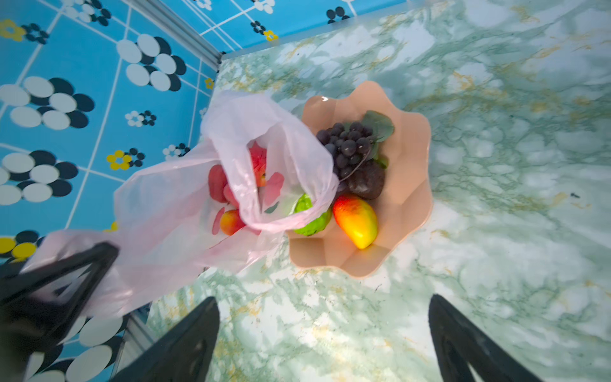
Question: From what you can see, is the dark wrinkled fruit located at (366, 182) narrow enough to fit between fingers opened to 2.4 centimetres? (yes/no)
Answer: no

Question: where is the smooth yellow-orange-red mango-like fruit located at (353, 212) relative to the dark wrinkled fruit located at (366, 182) in camera left/right, up/down, forward/back terms? Measure in cm. Roughly is fine.
Answer: left by 2 centimetres, then down by 4 centimetres, then back by 1 centimetre

